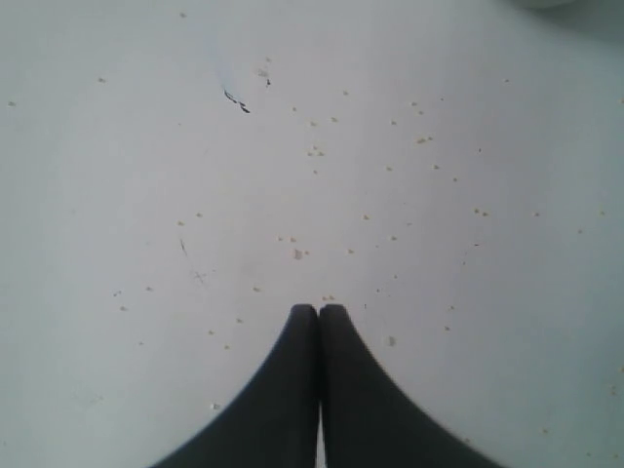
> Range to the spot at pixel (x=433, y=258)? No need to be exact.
About 23 cm.
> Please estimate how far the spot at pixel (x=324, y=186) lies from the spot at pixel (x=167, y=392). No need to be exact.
About 12 cm.
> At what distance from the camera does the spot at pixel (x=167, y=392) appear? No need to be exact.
About 22 cm.
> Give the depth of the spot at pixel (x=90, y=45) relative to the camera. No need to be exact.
About 21 cm.
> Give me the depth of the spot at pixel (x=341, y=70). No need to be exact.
About 22 cm.
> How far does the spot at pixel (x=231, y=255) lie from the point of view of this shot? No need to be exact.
About 22 cm.
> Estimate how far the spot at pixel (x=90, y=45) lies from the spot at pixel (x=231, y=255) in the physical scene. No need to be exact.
About 11 cm.
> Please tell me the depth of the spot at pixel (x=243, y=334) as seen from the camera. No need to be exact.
About 22 cm.
